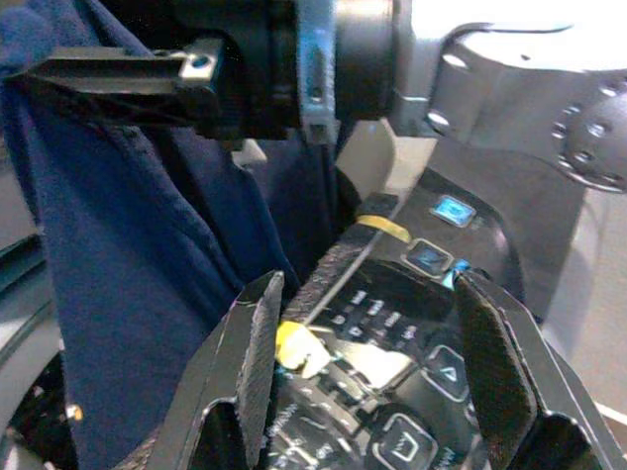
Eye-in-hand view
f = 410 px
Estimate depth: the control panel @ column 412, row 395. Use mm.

124 millimetres

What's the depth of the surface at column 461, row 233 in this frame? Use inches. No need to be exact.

7 inches

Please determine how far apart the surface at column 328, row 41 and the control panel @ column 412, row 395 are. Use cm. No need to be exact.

11 centimetres

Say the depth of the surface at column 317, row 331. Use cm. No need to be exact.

13 centimetres

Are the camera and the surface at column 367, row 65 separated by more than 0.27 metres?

No

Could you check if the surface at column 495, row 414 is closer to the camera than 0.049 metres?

No

